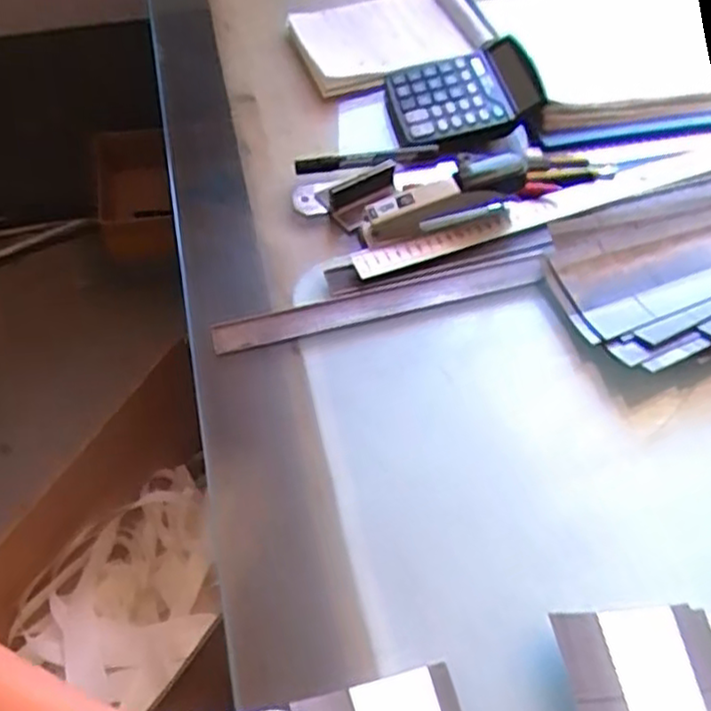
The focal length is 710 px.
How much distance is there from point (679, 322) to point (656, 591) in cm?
22.6

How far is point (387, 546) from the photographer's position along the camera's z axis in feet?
1.606

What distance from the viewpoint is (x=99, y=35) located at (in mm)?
1556

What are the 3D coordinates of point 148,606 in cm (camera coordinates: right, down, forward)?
(-27.7, 33.7, 95.5)

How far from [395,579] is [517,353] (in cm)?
21.1

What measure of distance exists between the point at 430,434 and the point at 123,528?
0.609m

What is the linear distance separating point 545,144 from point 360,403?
389 millimetres

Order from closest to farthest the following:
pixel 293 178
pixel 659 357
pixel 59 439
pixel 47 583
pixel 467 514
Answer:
1. pixel 467 514
2. pixel 659 357
3. pixel 293 178
4. pixel 47 583
5. pixel 59 439

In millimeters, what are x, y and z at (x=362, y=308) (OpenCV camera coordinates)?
(6, -40, 607)

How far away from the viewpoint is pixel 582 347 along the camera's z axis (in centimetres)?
58.1

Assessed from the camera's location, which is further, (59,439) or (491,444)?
(59,439)

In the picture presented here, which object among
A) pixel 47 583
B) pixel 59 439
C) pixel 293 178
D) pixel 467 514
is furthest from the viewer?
pixel 59 439

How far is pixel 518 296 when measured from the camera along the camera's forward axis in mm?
619

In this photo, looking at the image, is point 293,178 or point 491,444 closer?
point 491,444

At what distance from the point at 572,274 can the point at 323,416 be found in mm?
258

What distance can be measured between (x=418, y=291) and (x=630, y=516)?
9.82 inches

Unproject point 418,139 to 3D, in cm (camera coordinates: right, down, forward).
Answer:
(6.5, -22.6, 74.3)

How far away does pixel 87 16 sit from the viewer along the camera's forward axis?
1.612 meters

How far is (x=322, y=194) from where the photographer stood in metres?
0.700

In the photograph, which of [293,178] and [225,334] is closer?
[225,334]

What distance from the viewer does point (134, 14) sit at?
153.5cm

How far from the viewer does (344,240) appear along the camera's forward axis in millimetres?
682

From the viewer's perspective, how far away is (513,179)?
657 millimetres
